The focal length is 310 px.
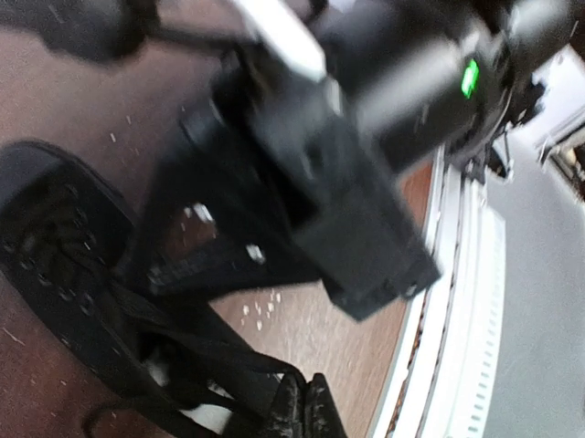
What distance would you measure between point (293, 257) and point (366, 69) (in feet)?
0.186

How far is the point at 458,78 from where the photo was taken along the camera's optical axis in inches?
2.54

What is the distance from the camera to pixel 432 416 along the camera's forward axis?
0.204 metres

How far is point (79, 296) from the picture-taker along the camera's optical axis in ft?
0.377

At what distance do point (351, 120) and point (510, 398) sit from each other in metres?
0.350

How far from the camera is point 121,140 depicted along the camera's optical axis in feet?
0.674

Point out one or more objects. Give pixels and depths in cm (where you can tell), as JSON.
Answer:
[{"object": "taut lace", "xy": [220, 359]}, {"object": "shoe", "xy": [55, 265], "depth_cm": 11.7}]

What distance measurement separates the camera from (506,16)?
5.8cm

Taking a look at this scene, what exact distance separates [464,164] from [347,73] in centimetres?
35.9

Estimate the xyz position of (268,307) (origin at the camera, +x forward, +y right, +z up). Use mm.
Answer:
(199, -21, -52)

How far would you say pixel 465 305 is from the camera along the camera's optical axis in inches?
10.38

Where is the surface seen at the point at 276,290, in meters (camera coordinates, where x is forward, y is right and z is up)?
(0.206, -0.016, -0.042)

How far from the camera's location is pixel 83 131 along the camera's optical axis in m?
0.195

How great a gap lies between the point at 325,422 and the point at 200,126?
0.245 feet

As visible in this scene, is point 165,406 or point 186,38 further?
point 165,406

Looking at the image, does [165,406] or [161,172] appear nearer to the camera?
[161,172]

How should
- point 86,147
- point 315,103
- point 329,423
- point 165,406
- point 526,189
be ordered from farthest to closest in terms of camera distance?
point 526,189, point 86,147, point 165,406, point 329,423, point 315,103

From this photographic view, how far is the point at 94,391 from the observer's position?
0.445 ft
